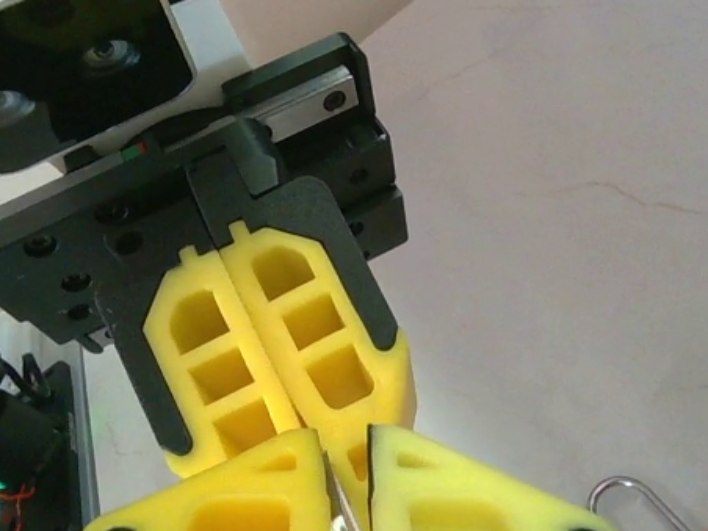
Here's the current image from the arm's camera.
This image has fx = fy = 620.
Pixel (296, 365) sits 11.8 centimeters from the camera.
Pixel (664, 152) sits 38.9 centimeters from the camera.
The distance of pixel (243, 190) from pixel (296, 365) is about 3.8 centimeters.
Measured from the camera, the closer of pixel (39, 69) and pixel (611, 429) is pixel (39, 69).
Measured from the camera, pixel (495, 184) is 44.8 centimeters away.
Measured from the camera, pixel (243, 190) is 12.8 centimeters away.
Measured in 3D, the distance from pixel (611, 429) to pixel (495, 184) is 20.3 centimeters.
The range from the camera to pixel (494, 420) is 33.3 centimeters.
